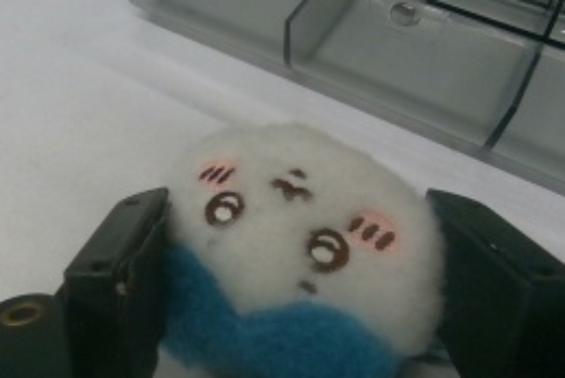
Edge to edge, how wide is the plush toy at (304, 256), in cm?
Maybe 4.9 cm.

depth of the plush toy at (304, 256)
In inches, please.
Looks like 2.9 in.

